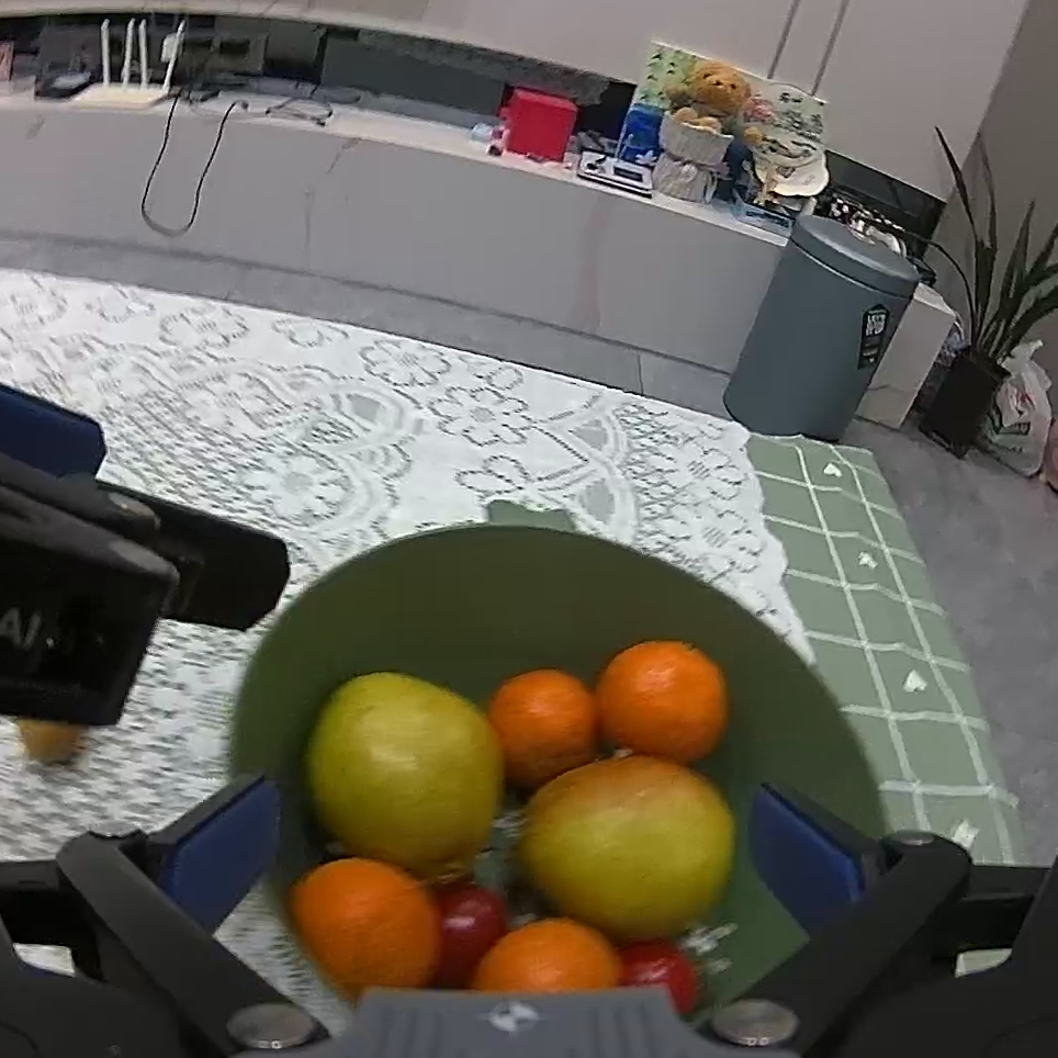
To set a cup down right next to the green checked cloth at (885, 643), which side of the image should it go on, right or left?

Right.

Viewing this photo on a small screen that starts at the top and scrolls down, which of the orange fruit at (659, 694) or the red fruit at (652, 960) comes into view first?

The orange fruit.

